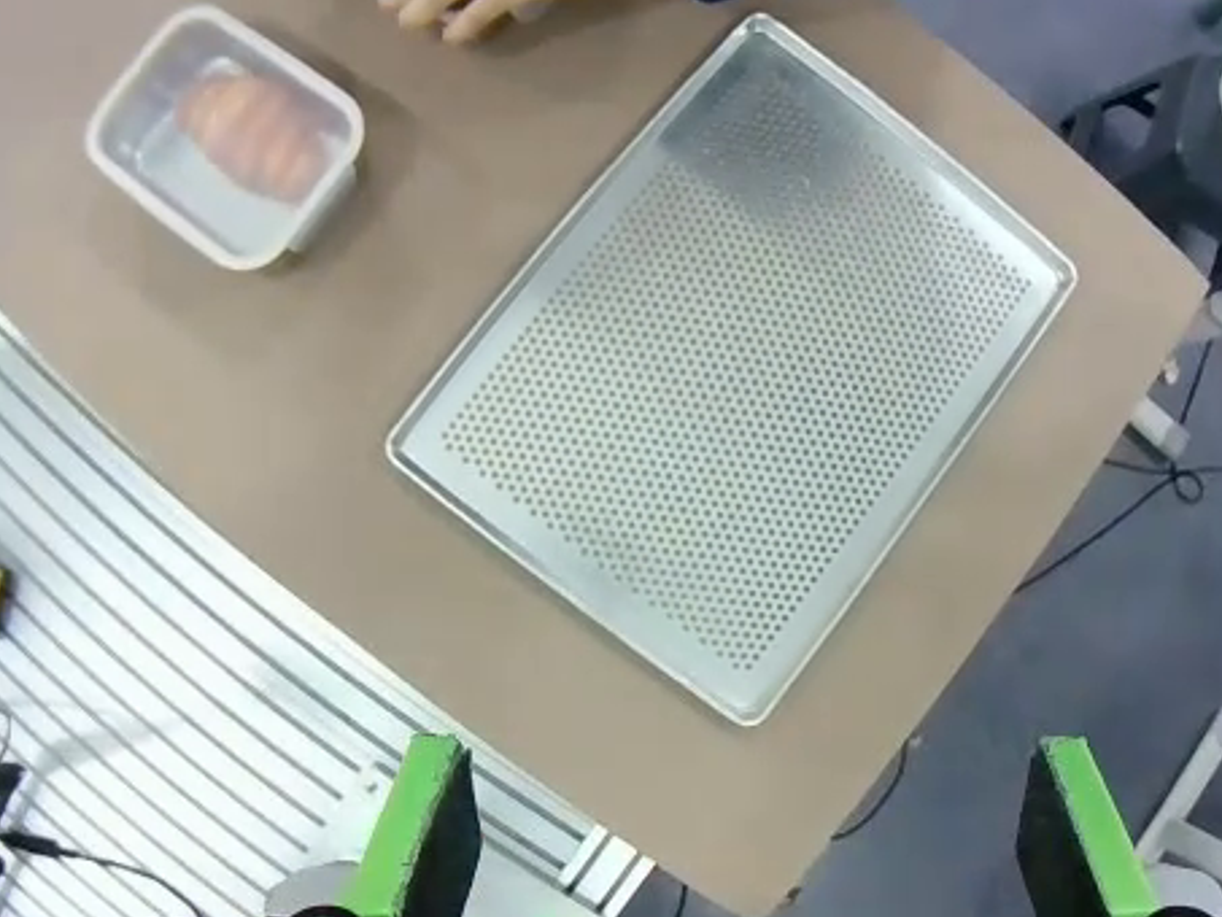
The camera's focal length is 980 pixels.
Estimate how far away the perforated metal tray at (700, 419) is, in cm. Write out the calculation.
Actual span ≈ 40.8 cm
Opposite edges: (561, 595), (921, 137)
Span in the image = √((921 - 561)² + (595 - 137)²) = 583 px
Depth = focal length × actual span / span in the image = 980 × 40.8 / 583 = 68.6 cm
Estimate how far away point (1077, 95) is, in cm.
168.0
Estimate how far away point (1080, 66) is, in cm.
168.2
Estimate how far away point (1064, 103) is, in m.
1.68
